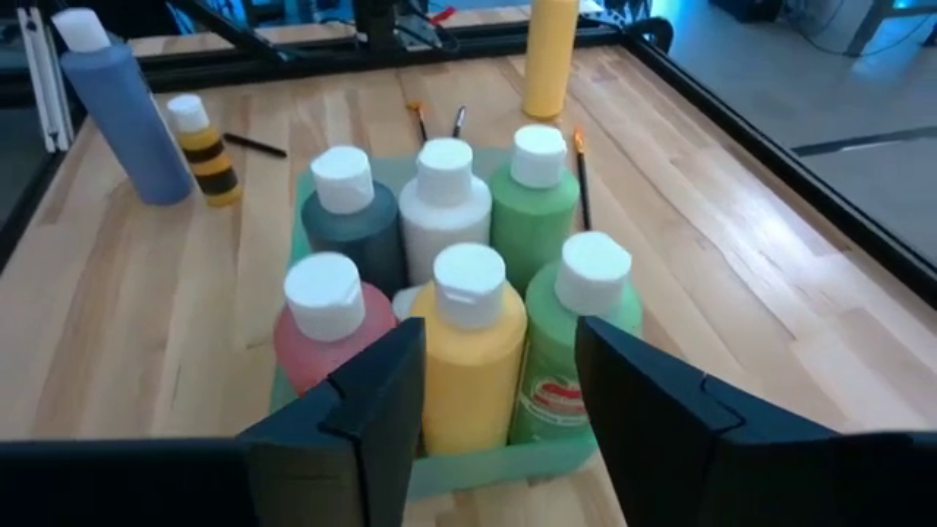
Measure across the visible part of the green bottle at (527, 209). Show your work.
Real size ≈ 4.4 cm
Opposite edges: (493, 210), (576, 208)
Apparent size = √((576 − 493)² + (210 − 208)²) = 83 px
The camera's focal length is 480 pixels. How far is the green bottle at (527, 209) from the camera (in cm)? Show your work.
Distance = focal length × real size / apparent size = 480 × 4.4 / 83 = 25.4 cm
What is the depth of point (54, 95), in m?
0.515
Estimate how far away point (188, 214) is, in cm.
44.3
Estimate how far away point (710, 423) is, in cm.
6.2
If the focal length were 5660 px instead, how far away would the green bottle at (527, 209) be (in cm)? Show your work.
Distance = focal length × real size / apparent size = 5660 × 4.4 / 83 = 300.0 cm
